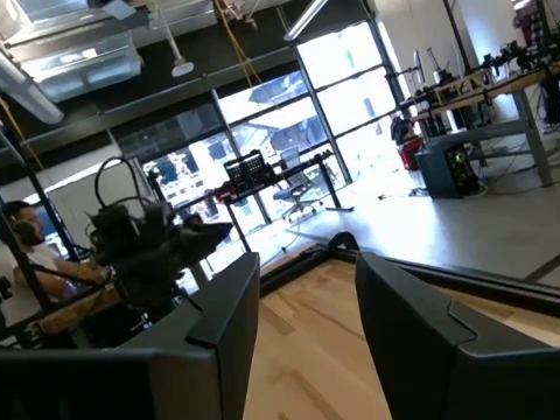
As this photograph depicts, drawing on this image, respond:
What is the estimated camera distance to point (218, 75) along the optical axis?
16.145ft

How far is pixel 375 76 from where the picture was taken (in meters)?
5.34

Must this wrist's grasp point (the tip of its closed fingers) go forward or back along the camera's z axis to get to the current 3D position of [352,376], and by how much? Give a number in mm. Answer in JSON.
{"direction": "forward", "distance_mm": 315}

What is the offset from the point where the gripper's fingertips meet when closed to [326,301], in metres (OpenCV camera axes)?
(0.066, 0.133, 0.523)

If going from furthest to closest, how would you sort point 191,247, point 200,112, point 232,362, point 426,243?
point 200,112
point 426,243
point 191,247
point 232,362

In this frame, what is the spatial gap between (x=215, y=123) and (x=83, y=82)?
156.5cm

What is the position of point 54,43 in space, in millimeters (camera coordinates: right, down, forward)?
(-2125, -1565, 3552)

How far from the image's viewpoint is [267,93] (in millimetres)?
5059

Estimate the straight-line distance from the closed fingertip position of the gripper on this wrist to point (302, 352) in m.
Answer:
0.44

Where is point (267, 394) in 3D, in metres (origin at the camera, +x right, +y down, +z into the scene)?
(-0.015, 0.221, 0.453)

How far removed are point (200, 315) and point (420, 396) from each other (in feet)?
0.14

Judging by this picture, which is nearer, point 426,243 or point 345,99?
point 426,243

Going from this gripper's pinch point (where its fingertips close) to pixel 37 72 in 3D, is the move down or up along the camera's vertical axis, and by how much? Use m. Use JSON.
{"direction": "up", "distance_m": 1.406}

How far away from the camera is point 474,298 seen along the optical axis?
0.47m

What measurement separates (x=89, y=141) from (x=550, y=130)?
4.93m

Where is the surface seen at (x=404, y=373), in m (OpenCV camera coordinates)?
(0.026, 0.034, 0.078)

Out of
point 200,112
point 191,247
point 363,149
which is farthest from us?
point 363,149

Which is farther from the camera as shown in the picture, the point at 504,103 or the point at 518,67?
the point at 504,103

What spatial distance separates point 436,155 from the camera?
377.7cm

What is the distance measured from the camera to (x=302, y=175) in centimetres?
504.0

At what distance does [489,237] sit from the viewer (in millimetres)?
2623

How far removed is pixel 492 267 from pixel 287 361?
2.13 metres

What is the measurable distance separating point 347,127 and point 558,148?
2622 mm

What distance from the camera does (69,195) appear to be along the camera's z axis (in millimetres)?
3848

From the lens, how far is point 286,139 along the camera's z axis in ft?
16.83

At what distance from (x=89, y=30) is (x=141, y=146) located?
1.47 metres
